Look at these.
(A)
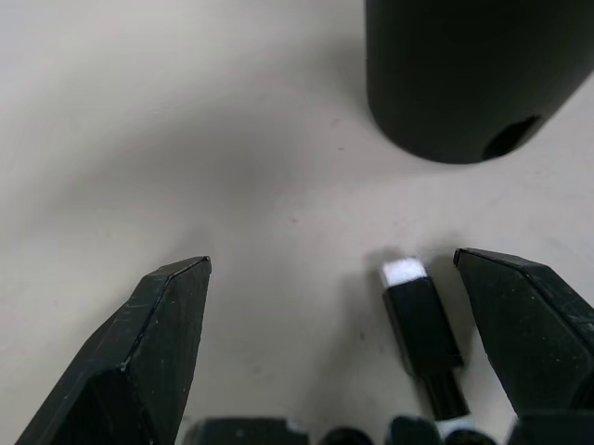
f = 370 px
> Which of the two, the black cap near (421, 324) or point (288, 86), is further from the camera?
Point (288, 86).
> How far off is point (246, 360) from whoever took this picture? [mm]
Around 101 millimetres.
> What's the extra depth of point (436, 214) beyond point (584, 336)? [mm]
Around 54 millimetres.
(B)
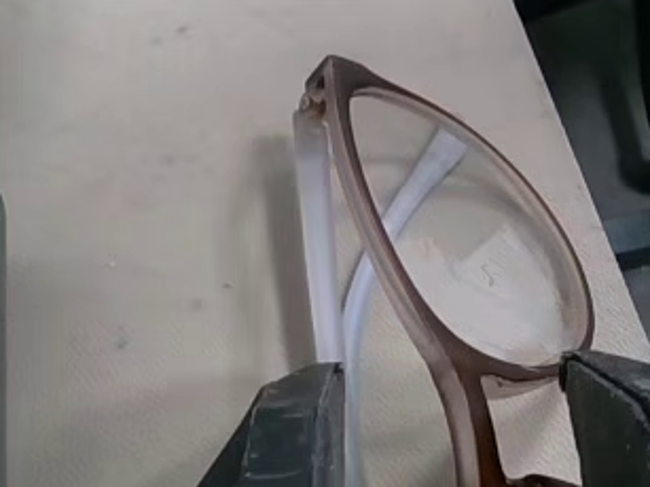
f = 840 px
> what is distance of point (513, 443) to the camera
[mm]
Around 114 millimetres.
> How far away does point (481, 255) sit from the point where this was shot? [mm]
Around 131 millimetres.
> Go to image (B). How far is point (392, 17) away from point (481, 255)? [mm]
Around 53 millimetres.
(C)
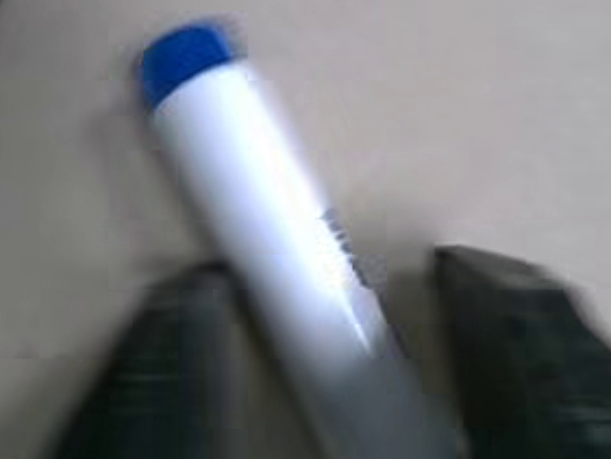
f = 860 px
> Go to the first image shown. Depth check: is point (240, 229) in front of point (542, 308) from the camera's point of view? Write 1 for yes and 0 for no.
0
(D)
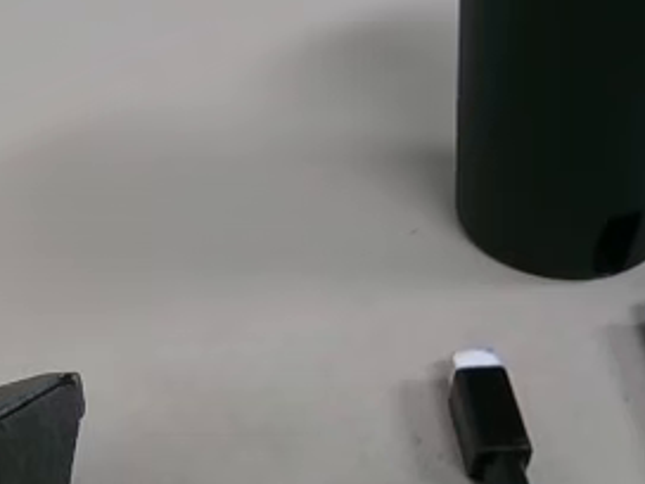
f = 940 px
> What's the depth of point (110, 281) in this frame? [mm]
Around 222 millimetres.
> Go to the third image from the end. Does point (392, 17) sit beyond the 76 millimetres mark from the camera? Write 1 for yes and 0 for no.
1
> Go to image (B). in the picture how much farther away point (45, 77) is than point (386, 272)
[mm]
Around 25 millimetres.
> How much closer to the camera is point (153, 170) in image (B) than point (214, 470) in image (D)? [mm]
43 millimetres.
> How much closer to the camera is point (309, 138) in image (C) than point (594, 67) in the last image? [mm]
69 millimetres.
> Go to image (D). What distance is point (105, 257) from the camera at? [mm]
Around 229 millimetres.
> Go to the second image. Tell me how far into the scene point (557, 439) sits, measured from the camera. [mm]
Around 115 millimetres.
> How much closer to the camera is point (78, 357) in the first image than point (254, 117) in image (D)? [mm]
214 millimetres.
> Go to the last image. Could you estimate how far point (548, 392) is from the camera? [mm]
Around 196 millimetres.
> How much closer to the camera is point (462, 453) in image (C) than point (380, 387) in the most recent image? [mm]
98 millimetres.
